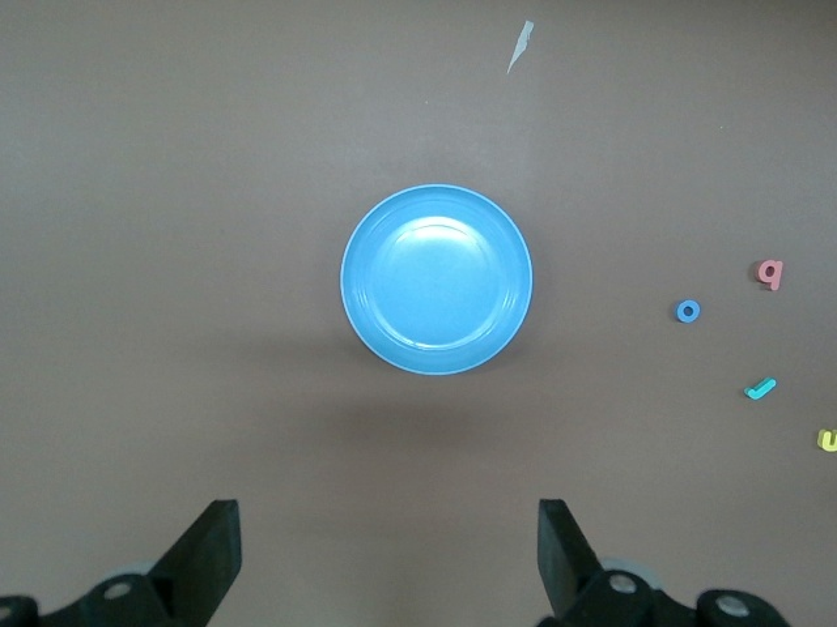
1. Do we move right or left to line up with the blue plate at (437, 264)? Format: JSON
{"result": "right"}
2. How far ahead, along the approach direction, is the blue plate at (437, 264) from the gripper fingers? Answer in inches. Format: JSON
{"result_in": 15.2}
